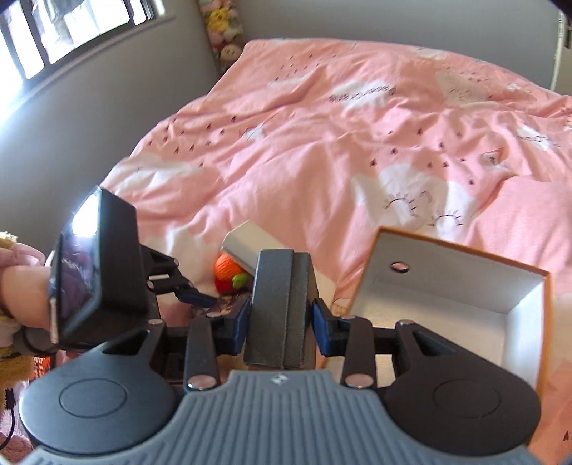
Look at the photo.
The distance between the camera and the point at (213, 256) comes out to 34.4 centimeters.
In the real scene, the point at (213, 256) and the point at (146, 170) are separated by 26.9 centimeters, point to point.
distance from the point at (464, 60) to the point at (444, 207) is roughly 77.9 centimeters
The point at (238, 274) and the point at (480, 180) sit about 40.9 centimeters from each other.
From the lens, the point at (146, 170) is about 46.9 centimeters away.
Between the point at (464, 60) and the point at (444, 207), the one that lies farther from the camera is the point at (464, 60).
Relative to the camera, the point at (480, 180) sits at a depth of 34.7 centimeters.
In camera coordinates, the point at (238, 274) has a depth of 32.6 centimeters.
